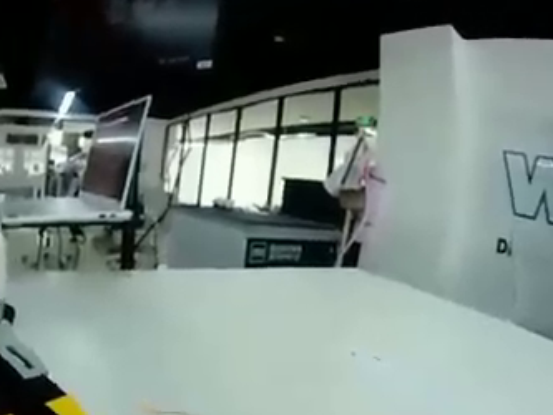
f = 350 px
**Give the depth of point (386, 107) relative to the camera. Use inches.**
115.9 inches

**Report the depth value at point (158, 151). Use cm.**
544.7 centimetres

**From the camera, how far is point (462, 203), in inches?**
96.5 inches

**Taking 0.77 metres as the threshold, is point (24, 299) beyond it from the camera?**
no

